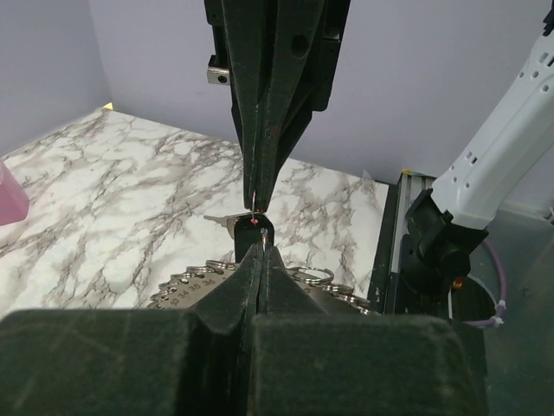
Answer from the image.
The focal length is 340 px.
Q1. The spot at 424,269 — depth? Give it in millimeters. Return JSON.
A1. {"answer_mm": 444}

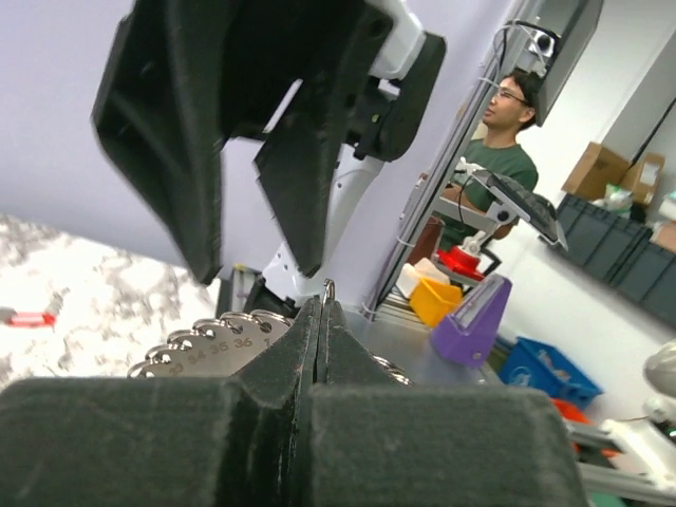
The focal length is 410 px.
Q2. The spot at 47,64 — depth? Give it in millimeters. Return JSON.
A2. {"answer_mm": 625}

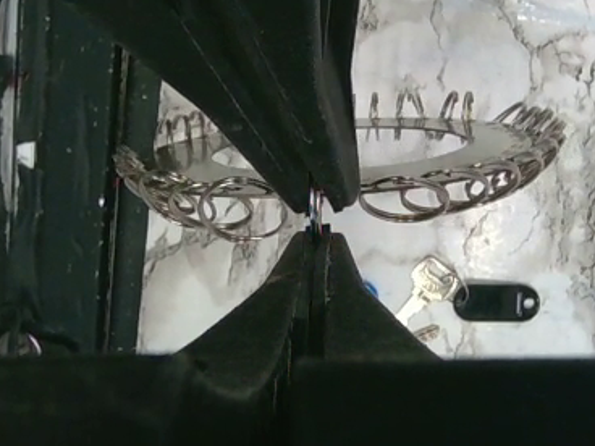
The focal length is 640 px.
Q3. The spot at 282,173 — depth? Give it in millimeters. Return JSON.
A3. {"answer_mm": 127}

